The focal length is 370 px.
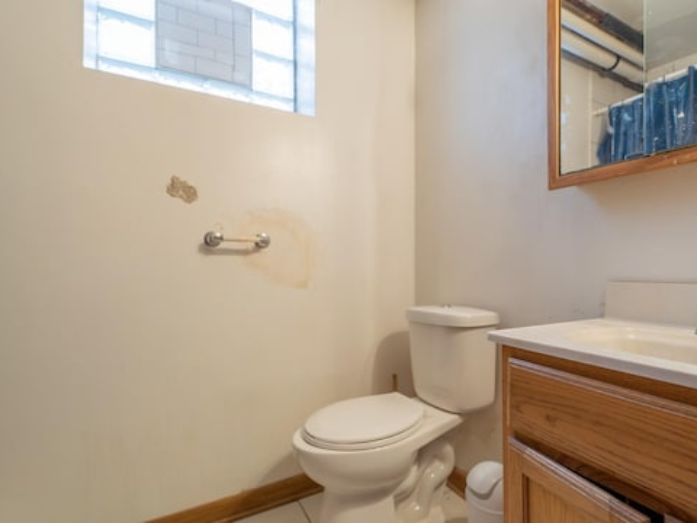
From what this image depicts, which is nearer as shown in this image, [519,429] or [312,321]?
[519,429]

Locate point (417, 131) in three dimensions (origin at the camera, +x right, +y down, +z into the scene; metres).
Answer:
(0.34, -0.63, 1.76)

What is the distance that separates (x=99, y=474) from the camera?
4.13ft

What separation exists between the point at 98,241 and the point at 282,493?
3.70ft

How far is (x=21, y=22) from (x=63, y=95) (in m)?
0.21

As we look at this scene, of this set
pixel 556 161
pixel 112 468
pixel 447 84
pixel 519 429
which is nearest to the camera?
pixel 519 429

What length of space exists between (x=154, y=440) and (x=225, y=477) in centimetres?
29

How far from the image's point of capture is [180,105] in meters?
1.35

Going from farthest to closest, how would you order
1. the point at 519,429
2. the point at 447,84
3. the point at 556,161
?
the point at 447,84 > the point at 556,161 > the point at 519,429

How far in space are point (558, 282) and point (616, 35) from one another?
0.71 m

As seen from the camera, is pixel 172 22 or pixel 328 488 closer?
pixel 328 488

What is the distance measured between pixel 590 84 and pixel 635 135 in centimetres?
22

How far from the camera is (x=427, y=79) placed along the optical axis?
66.6 inches

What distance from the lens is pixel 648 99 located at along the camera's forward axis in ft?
2.79

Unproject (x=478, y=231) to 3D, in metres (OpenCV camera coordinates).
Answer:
(0.51, -0.12, 1.40)

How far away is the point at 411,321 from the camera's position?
4.65 ft

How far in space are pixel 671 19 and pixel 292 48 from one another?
1371 mm

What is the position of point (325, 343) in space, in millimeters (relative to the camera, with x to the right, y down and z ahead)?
(-86, 349, 1595)

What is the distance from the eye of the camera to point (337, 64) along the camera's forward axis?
5.30 feet

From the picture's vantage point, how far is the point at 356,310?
5.44 feet

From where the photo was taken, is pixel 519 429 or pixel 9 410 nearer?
pixel 519 429

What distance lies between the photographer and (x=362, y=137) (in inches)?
65.6

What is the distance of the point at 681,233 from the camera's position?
816 millimetres
